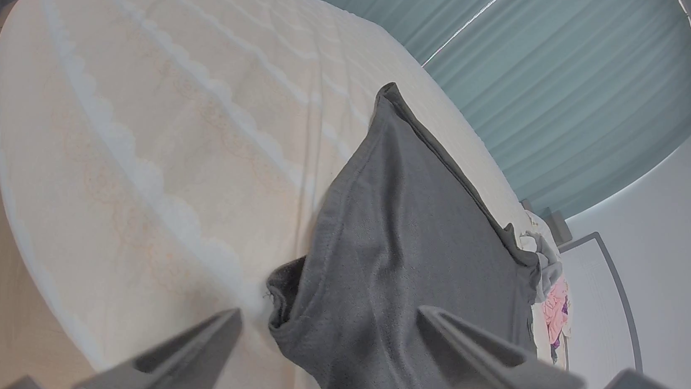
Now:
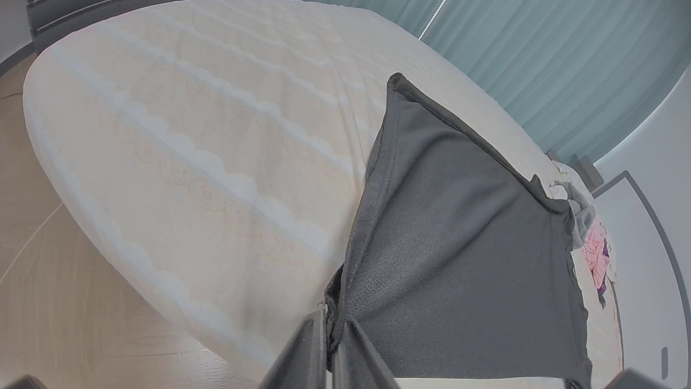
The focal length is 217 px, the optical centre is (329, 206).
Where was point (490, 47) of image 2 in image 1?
[487, 89]
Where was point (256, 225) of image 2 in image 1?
[148, 232]
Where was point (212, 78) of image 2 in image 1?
[170, 44]
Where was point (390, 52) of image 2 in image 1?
[387, 67]
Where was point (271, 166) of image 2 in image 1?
[193, 157]
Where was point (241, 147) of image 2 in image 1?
[164, 127]
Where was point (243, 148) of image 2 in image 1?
[166, 130]
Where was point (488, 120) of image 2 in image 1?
[472, 158]
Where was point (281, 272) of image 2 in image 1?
[165, 301]
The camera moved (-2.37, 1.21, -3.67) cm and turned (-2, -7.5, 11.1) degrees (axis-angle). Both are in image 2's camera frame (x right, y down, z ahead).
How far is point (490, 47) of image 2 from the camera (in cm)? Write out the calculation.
Match in image 1: (487, 89)
Lens distortion: too large to triangulate
Depth ≈ 100.7 cm
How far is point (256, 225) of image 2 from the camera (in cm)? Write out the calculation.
Match in image 1: (148, 232)
Lens distortion: too large to triangulate
Depth ≈ 13.0 cm
